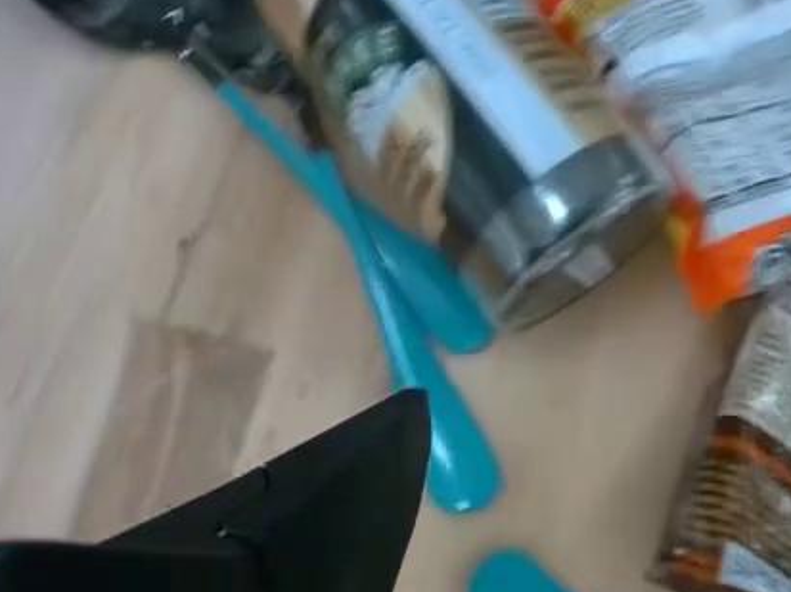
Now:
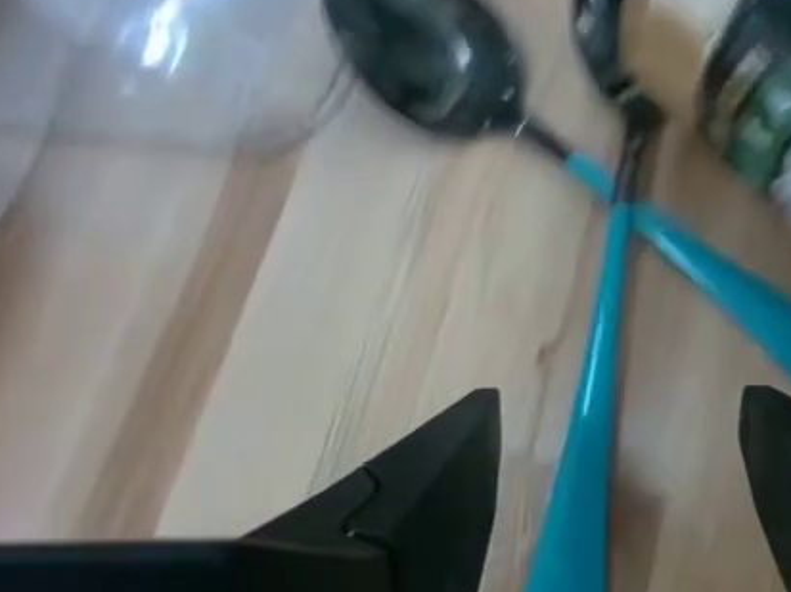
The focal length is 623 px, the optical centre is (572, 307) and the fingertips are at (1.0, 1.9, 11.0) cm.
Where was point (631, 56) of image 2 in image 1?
[258, 5]
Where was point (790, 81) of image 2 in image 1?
[348, 52]
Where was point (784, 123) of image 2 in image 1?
[345, 80]
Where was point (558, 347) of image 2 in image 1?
[197, 240]
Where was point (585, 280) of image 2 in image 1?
[226, 187]
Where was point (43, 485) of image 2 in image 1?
out of view
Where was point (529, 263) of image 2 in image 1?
[178, 169]
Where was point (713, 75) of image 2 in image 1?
[309, 36]
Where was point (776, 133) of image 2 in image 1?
[342, 86]
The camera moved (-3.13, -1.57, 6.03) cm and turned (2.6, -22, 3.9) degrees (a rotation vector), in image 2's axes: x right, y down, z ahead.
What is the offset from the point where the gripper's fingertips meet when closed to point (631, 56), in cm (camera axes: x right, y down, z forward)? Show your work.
Match in image 1: (258, 5)
Lens distortion: small
Corrected for the turn = (258, 5) rotated by (-2.6, 22, -3.9) degrees = (507, 81)
Shift in x = 507 − 631 = -124 px
Pixels from centre = 507 − 572 = -65 px
Depth = (focal length × move right − pixels from centre × move ahead) / shift = (623 × (-3.13) − (-65) × 6.03) / (-124) = (-1949.99 − (-391.95)) / (-124) = -1558.04 / (-124) = 12.6 cm
Right of the camera = (x − centre x) × depth / focal length = (631 − 572) × 12.6 / 623 = 1.2 cm
Down from the camera = (y − centre y) × depth / focal length = (56 − 307) × 12.6 / 623 = -5.1 cm
From the fingertips = (right, down, depth) − fingertips = (1.2, -5.1, 12.6) − (1.0, 1.9, 11.0) = (0.2, -7.0, 1.6) cm
Between the fingers? no
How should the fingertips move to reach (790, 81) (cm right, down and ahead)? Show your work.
Match in image 1: (348, 52)
Lens distortion: small
Corrected for the turn = (348, 52) rotated by (-2.6, 22, -3.9) degrees = (583, 106)
Shift in x = 583 − 790 = -207 px
Pixels from centre = 583 − 572 = 11 px
Depth = (focal length × move right − pixels from centre × move ahead) / shift = (623 × (-3.13) − 11 × 6.03) / (-207) = (-1949.99 − 66.33) / (-207) = -2016.32 / (-207) = 9.7 cm
Right of the camera = (x − centre x) × depth / focal length = (790 − 572) × 9.7 / 623 = 3.4 cm
Down from the camera = (y − centre y) × depth / focal length = (81 − 307) × 9.7 / 623 = -3.5 cm
From the fingertips = (right, down, depth) − fingertips = (3.4, -3.5, 9.7) − (1.0, 1.9, 11.0) = (2.4, -5.4, -1.3) cm
Between the fingers? no
